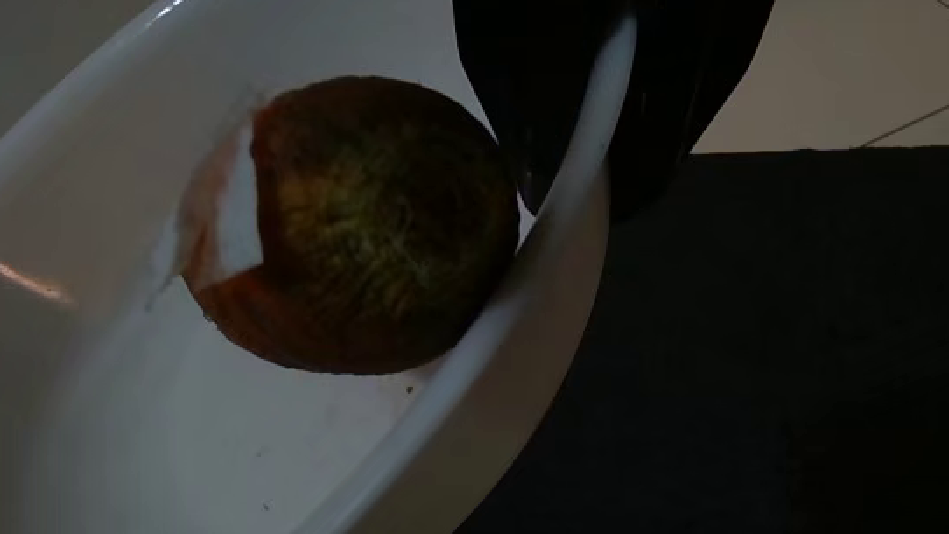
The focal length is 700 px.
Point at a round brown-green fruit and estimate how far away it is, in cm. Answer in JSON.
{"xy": [361, 228], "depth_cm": 6.9}
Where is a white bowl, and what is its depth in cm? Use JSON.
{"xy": [231, 482], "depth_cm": 13.2}
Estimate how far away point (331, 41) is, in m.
0.163
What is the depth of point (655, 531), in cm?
43.5
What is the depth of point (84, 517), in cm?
13.7
